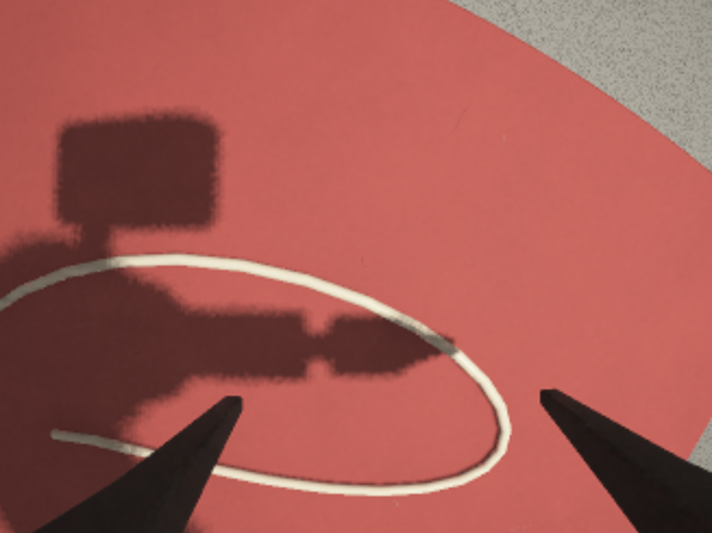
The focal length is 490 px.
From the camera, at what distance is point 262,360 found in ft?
0.706

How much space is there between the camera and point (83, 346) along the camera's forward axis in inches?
8.45

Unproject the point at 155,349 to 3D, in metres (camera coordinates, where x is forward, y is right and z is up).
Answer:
(0.215, -0.094, -0.039)

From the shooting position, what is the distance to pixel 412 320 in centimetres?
20.9

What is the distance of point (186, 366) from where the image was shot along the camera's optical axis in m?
0.216

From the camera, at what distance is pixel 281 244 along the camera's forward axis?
21.0cm

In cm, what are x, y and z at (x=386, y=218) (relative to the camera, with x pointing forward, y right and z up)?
(20.9, 1.3, 2.0)

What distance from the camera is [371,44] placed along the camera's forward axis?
201 mm

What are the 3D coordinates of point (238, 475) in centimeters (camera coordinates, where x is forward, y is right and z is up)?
(21.6, -5.6, -10.0)

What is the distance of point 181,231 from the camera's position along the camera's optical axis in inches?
8.23

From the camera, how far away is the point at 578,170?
0.207 m

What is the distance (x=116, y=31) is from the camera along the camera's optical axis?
0.199 metres
